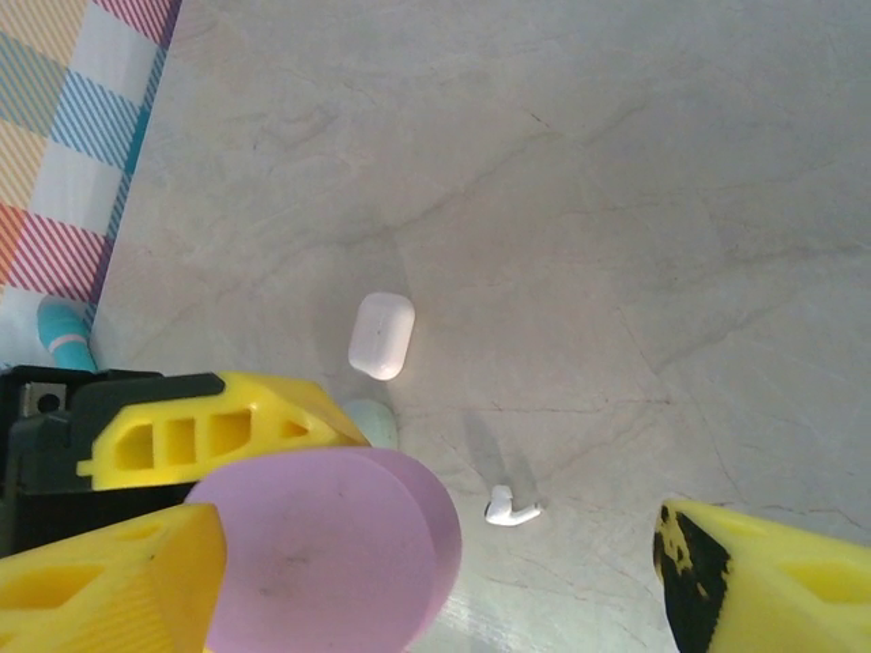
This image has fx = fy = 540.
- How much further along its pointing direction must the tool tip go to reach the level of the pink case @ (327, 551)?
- about 0.006 m
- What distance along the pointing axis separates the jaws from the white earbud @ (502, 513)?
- about 0.160 m
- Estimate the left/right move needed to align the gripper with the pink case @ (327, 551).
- left 0.021 m
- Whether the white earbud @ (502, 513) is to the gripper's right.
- yes
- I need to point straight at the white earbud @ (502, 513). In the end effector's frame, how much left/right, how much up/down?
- right 0.040 m and down 0.158 m
